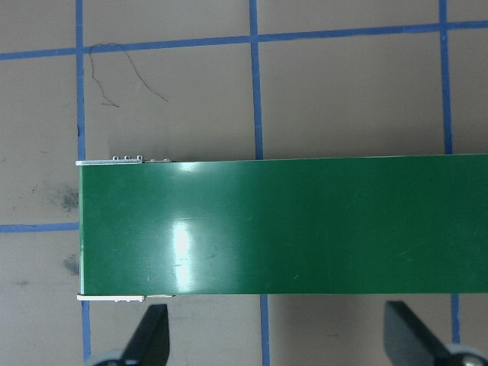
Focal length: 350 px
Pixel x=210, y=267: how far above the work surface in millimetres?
66 millimetres
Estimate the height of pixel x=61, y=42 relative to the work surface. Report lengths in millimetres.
0 millimetres
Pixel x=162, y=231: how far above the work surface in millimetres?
66 millimetres
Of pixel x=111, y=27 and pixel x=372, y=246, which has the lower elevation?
pixel x=111, y=27
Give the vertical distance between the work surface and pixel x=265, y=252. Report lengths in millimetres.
65 millimetres
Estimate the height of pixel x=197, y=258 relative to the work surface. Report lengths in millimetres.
66 millimetres
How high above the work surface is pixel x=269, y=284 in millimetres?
66 millimetres
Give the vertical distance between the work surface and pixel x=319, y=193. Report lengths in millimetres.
63 millimetres
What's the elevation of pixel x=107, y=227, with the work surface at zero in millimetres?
67 millimetres
